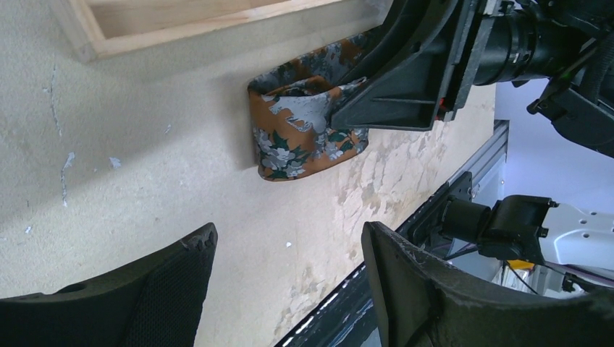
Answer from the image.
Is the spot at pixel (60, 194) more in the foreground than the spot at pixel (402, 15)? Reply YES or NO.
YES.
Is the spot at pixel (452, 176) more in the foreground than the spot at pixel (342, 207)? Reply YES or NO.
NO.
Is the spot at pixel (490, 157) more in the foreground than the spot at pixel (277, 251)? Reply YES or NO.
NO.
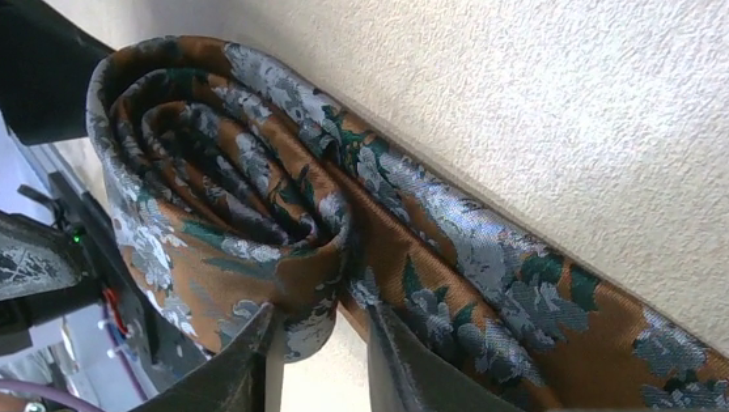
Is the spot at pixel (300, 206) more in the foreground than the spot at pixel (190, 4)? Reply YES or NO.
YES.
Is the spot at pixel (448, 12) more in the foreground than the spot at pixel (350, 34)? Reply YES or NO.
YES.
